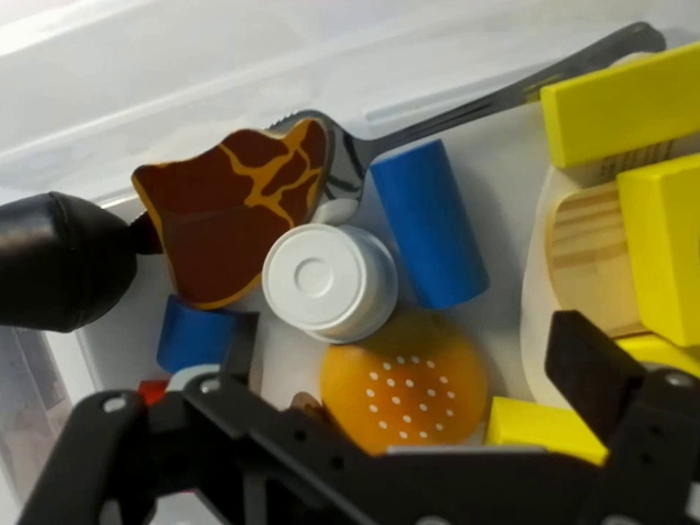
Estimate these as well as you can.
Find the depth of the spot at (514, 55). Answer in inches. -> roughly 8.5in
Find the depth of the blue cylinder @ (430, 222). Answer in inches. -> roughly 8.0in
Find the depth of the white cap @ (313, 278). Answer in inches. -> roughly 7.3in
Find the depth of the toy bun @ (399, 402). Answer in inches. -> roughly 8.6in
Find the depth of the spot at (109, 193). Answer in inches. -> roughly 9.2in
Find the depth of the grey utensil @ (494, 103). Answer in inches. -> roughly 8.5in
